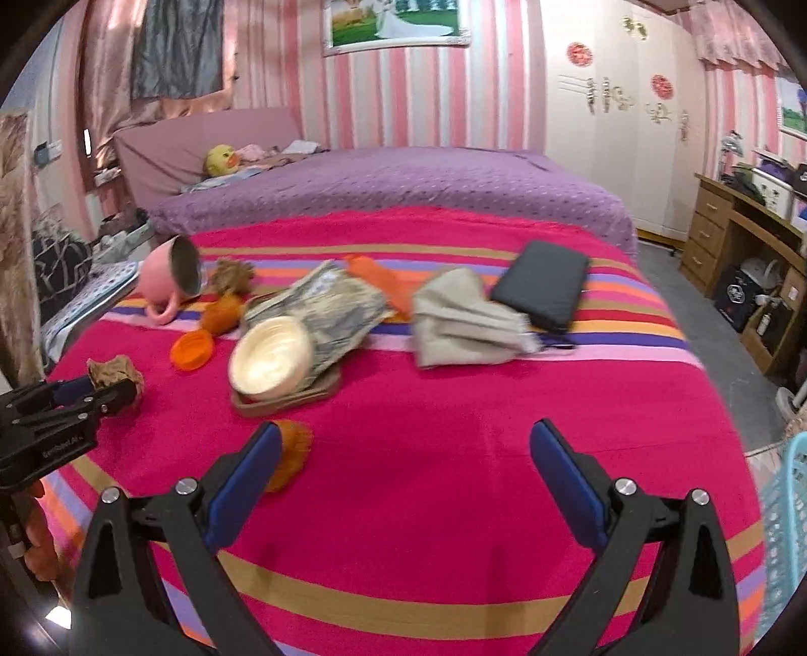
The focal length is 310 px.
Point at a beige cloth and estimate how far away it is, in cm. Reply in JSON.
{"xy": [458, 326], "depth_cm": 21.1}
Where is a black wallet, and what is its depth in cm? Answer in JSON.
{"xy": [542, 285], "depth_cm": 26.6}
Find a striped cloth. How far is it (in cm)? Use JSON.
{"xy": [418, 531], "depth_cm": 12.4}
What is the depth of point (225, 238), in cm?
42.1
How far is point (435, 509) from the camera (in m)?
0.133
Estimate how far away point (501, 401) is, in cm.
18.4
